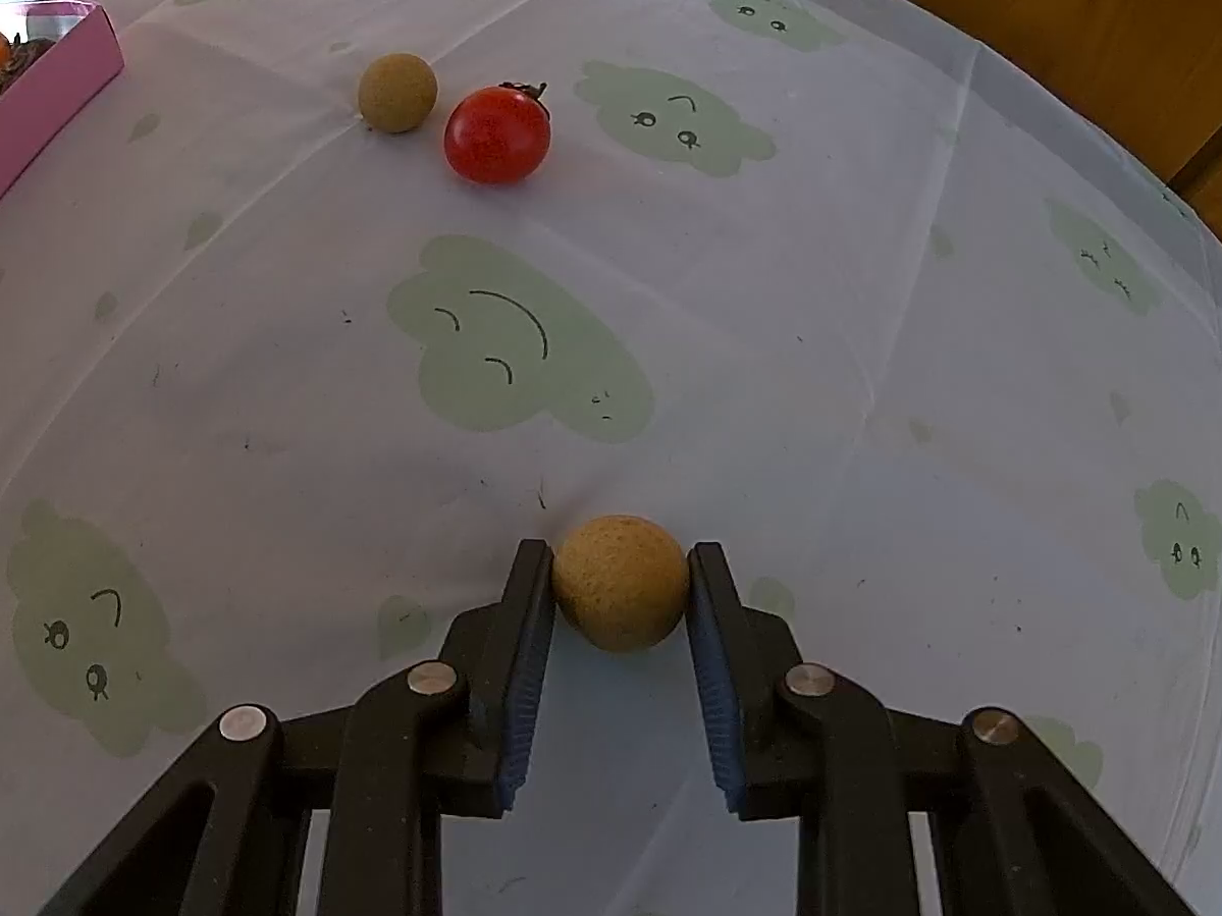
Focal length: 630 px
After turning the picture upside down, would the red tomato at (497, 133) end up nearer the top edge than the small tan round fruit at (620, 582)?
Answer: no
Using top-left origin pixel coordinates, which of the red tomato at (497, 133) or the small tan round fruit at (620, 582) has the minimum vertical coordinate?
Answer: the red tomato
